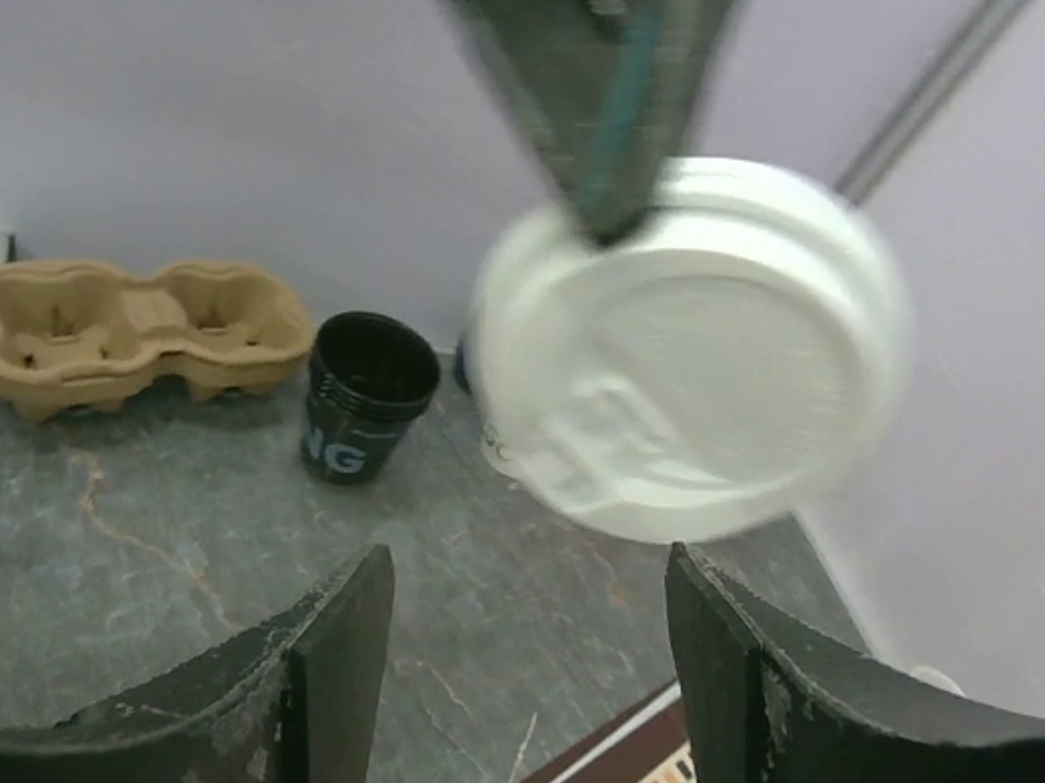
Question: What's the white lid at (685, 379)'s width? (in cm)
Answer: 8.3

Question: Could you estimate how far the white lid at (685, 379) is from the camera? (in cm)
Answer: 15.5

Question: how wide would u say the cup at (373, 369) is
(in cm)
Answer: 7.2

Question: What is the real-world size of the cup at (373, 369) at its longest? (in cm)
Answer: 12.5

